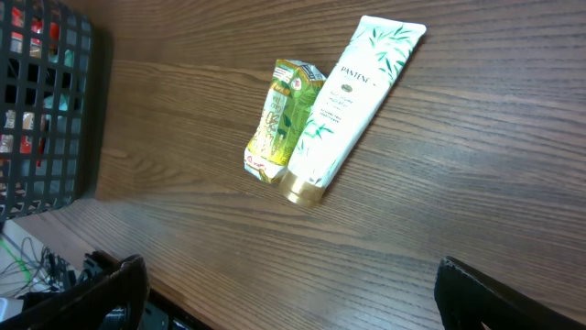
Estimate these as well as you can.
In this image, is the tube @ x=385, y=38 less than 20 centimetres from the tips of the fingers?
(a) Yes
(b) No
(b)
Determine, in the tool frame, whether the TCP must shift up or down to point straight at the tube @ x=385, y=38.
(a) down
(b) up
(b)
